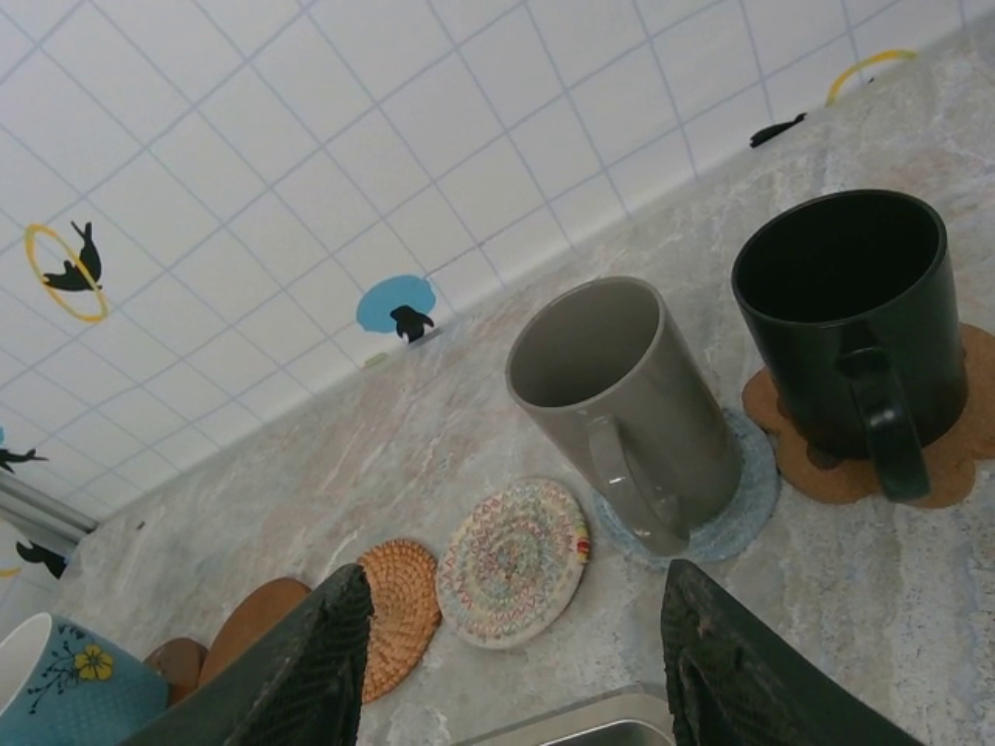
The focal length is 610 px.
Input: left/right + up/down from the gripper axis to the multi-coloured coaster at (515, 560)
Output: 0.2 cm to the right, 18.6 cm down.
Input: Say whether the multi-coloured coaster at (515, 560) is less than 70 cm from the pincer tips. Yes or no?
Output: Yes.
